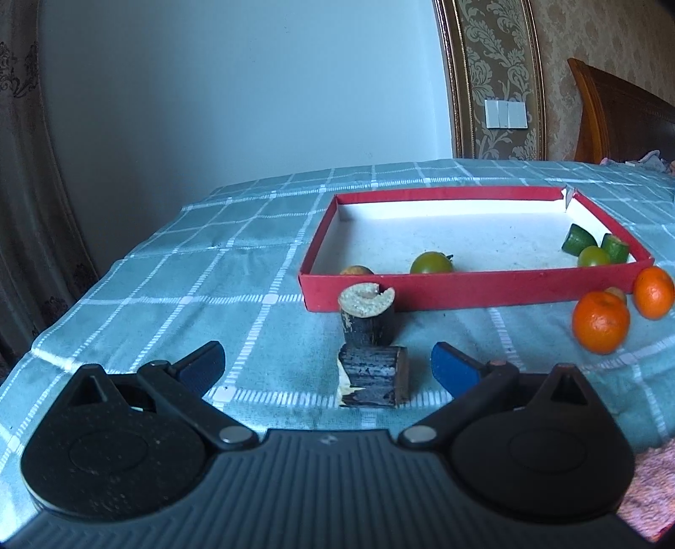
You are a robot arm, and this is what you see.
Prompt: How far does point (433,226) sit from the shallow red cardboard tray at (464,291)?
Options: 0.040 m | 0.078 m | 0.151 m | 0.021 m
Response: 0.151 m

Prompt: I need to know if the shallow red cardboard tray at (464,291) is closer than 0.09 m to the camera.
Options: Yes | No
Response: No

Prompt: Give me the direct distance from point (364,240) to point (480,195).
Options: 0.161 m | 0.325 m
Response: 0.161 m

Prompt: Which is nearest the camera out of point (364,240) and point (508,104)?
Options: point (508,104) | point (364,240)
Response: point (364,240)

Prompt: in the picture how much farther away point (433,226) is than point (544,272)
Options: 0.278 m | 0.157 m | 0.494 m
Response: 0.157 m

